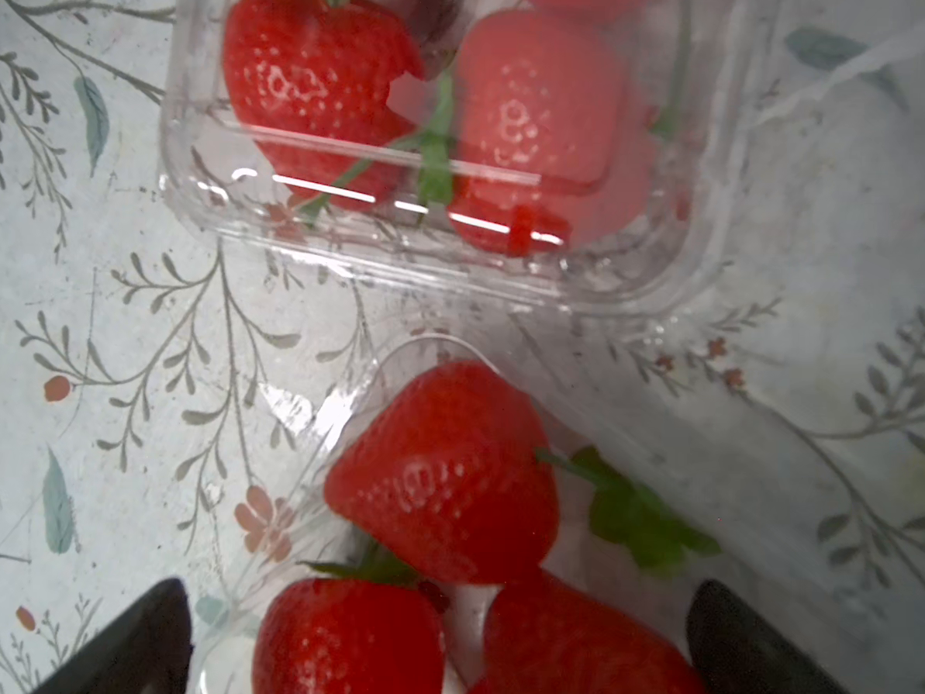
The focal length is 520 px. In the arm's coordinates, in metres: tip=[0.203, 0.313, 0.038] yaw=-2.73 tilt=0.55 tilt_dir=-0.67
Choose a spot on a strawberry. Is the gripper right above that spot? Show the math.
Strawberry: pixel (346, 669)
Spot straight below the gripper: (454, 601)
Gap right in the picture ≈ -0.018 m
Gap up in the picture ≈ -0.009 m
Picture right, in the arm's axes = (cos(yaw), sin(yaw)) = (cos(-2.73), sin(-2.73)) = (-0.916, -0.400)
Picture up, in the arm's axes = (-sin(yaw), cos(yaw)) = (0.400, -0.916)
Move = gap right * picture right + gap up * picture up = -0.018 * (-0.916, -0.400) + (-0.009) * (0.400, -0.916) = (0.013, 0.015) m
New position = tip + move = (0.203, 0.313) + (0.013, 0.015) = (0.216, 0.328) m
Length of the move = sqrt(0.013^2 + 0.015^2) = 0.01985 m
Lined up (within 0.02 m)? 0.01985 < 0.02, so yes
